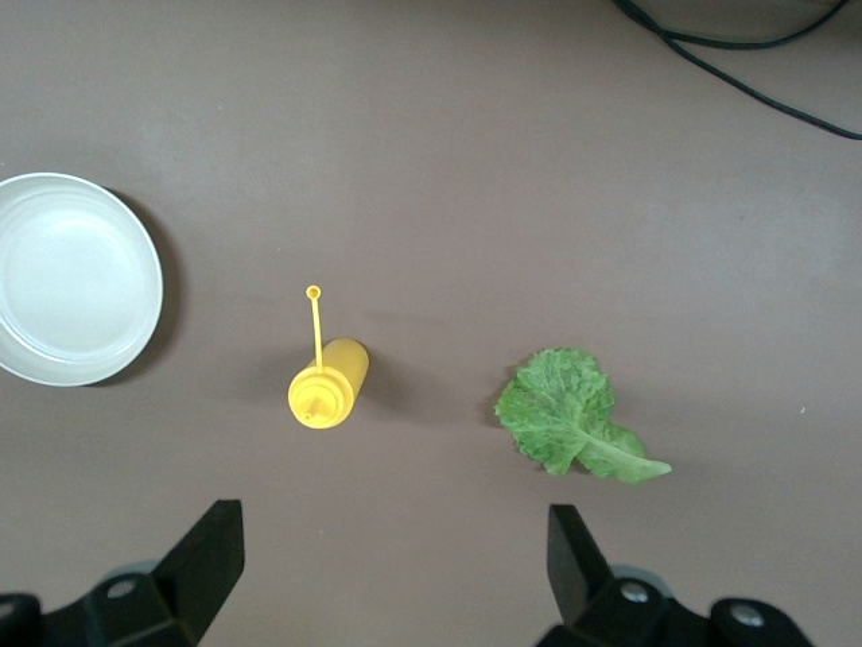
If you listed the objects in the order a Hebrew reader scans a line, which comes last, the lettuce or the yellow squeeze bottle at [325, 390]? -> the yellow squeeze bottle
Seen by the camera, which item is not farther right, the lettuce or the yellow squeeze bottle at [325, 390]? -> the yellow squeeze bottle
